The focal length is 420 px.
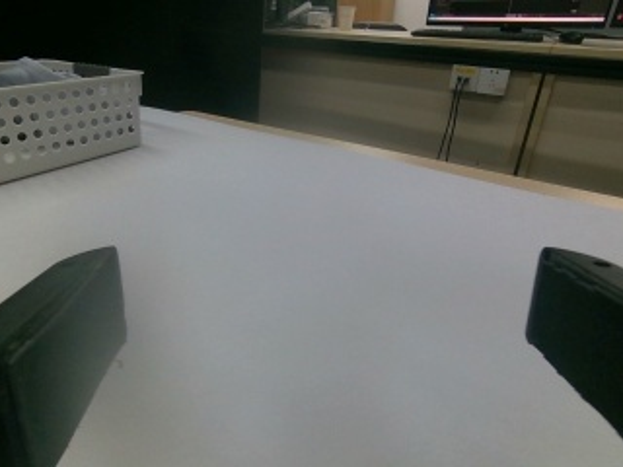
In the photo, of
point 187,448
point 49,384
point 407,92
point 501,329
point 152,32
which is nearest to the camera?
point 49,384

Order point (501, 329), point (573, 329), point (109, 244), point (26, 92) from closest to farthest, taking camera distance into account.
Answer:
point (573, 329)
point (501, 329)
point (109, 244)
point (26, 92)

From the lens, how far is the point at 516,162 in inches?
55.63

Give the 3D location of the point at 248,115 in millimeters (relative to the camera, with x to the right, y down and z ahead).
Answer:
(-221, -407, 1452)

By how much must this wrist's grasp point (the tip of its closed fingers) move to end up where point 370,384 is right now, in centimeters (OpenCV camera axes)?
(2.5, 6.3, 8.4)

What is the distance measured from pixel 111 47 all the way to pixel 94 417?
1.027m

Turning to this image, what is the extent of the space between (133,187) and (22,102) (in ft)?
0.404

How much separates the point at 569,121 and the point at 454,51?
0.403 m

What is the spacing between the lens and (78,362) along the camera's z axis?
0.067 m

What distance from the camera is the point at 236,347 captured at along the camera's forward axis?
0.213 metres

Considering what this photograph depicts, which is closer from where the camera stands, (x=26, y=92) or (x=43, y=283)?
(x=43, y=283)

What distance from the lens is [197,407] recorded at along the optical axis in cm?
18.0

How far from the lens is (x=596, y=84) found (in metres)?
1.229

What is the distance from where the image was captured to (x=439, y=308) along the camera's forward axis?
24.9cm

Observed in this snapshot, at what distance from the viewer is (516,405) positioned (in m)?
0.191

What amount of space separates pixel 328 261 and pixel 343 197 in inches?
4.32

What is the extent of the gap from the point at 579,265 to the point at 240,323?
0.176m

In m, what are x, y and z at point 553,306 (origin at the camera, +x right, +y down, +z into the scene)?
(0.049, 0.015, 0.088)

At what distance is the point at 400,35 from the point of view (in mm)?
1429

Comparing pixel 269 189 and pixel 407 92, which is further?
pixel 407 92

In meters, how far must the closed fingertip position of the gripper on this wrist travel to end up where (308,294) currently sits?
0.146

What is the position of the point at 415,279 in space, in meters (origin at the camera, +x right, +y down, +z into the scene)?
(0.066, 0.029, 0.275)

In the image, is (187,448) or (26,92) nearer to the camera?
(187,448)

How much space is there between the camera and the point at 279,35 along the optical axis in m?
1.616

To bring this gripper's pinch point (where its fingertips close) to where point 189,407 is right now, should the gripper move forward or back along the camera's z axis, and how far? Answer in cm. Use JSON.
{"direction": "forward", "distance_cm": 6.7}

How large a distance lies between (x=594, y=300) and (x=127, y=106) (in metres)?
0.485

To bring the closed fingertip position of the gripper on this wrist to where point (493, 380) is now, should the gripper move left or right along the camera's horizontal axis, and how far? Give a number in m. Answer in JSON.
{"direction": "right", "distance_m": 0.083}
